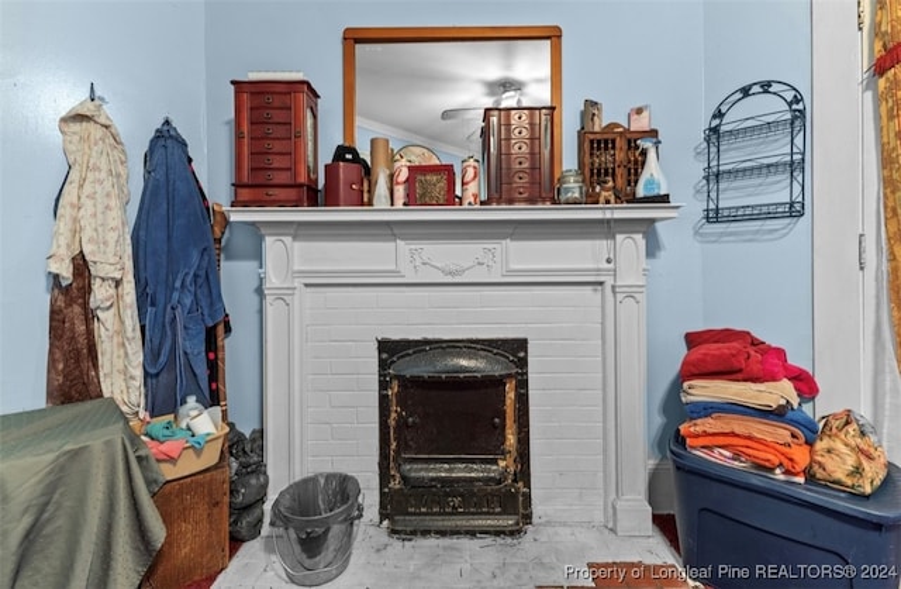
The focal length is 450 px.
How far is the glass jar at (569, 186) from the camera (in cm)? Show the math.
Endpoints: (571, 168), (571, 204)
Real size ≈ 14.7 cm
Apparent size = 204 - 168 = 36 px
Distance from the camera = focal length × real size / apparent size = 450 × 14.7 / 36 = 183.8 cm
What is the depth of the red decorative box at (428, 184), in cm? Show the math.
Endpoints: (407, 184), (455, 184)
Real size ≈ 20.6 cm
Apparent size = 455 - 407 = 48 px
Distance from the camera = focal length × real size / apparent size = 450 × 20.6 / 48 = 193.1 cm
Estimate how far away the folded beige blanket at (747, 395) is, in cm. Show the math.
Endpoints: (680, 397), (799, 397)
Real size ≈ 40.0 cm
Apparent size = 799 - 680 = 119 px
Distance from the camera = focal length × real size / apparent size = 450 × 40.0 / 119 = 151.3 cm
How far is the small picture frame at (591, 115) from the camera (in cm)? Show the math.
Endpoints: (591, 99), (591, 131)
Real size ≈ 14.3 cm
Apparent size = 131 - 99 = 32 px
Distance from the camera = focal length × real size / apparent size = 450 × 14.3 / 32 = 201.1 cm
